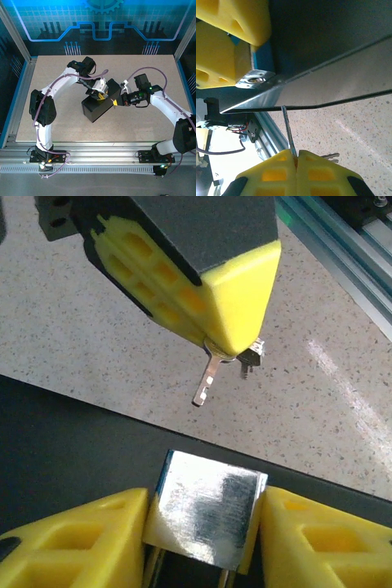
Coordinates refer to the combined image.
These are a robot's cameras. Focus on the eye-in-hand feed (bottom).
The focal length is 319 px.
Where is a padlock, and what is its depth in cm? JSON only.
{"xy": [206, 510], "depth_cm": 8.4}
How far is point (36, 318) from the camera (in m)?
0.360
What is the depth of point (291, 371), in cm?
29.5
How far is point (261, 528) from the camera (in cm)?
9.1
